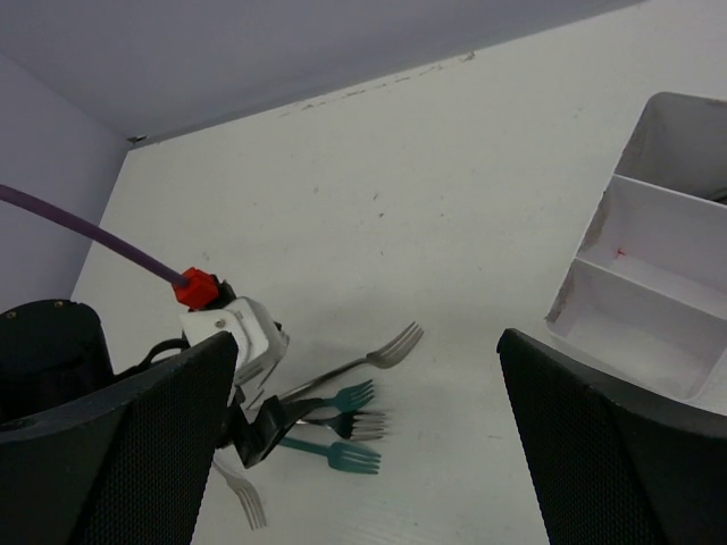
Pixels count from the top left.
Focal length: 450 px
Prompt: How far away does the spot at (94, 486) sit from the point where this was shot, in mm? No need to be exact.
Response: 75 mm

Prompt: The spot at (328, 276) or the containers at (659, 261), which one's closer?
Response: the containers at (659, 261)

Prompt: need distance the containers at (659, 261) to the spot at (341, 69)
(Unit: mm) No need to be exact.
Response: 476 mm

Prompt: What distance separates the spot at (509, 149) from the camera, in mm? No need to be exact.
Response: 447 mm

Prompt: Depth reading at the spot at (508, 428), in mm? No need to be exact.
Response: 351 mm

